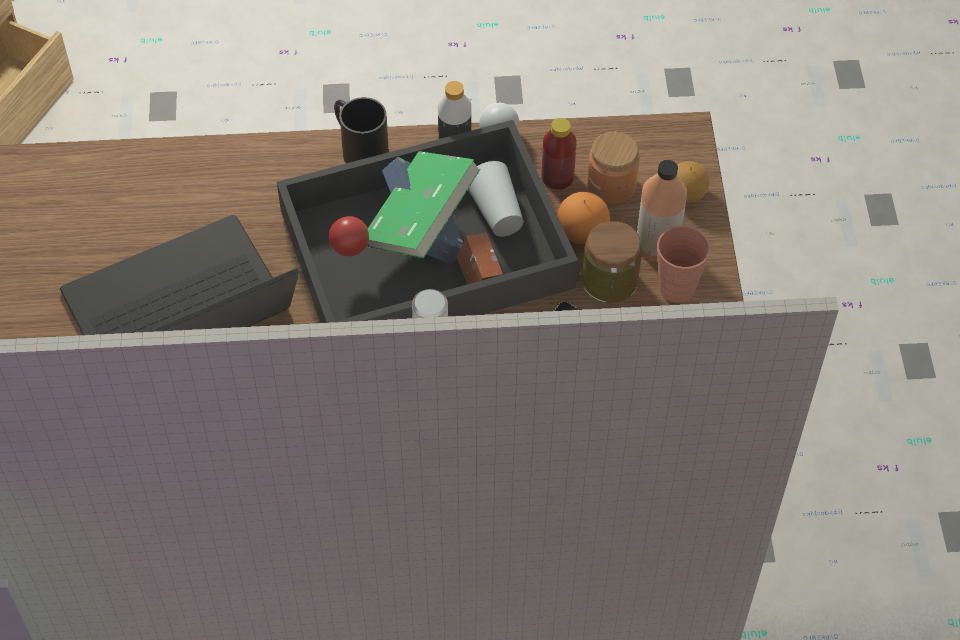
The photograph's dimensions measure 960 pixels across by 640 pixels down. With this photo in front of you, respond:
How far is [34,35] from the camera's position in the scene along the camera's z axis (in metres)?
3.969

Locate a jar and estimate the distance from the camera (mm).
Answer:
(613, 167), 2864 mm

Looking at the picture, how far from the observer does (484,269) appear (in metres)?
2.779

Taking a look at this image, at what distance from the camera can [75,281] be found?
283.8 centimetres

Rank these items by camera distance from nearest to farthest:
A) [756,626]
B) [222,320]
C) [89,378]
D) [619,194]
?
[89,378]
[222,320]
[619,194]
[756,626]

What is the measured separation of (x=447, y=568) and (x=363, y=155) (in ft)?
2.250

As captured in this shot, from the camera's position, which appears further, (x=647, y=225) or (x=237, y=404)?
(x=647, y=225)

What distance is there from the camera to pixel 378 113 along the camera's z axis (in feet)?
9.690

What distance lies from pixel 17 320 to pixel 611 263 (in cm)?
92.8

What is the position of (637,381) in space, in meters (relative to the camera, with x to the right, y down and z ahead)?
(0.207, 0.081, 2.365)

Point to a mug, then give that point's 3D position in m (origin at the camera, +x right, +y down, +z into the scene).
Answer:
[362,128], at (-0.195, -0.319, 2.997)

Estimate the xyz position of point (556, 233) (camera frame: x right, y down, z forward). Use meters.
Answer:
(0.120, -0.135, 2.821)

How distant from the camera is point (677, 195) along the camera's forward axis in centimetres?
275.9

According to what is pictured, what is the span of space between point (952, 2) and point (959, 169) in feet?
1.647

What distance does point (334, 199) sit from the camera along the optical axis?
2.937 m

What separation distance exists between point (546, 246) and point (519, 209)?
0.247 feet

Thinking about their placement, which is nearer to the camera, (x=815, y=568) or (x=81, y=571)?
(x=81, y=571)

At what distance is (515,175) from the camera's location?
9.748ft

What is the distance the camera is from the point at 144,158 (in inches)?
117.83
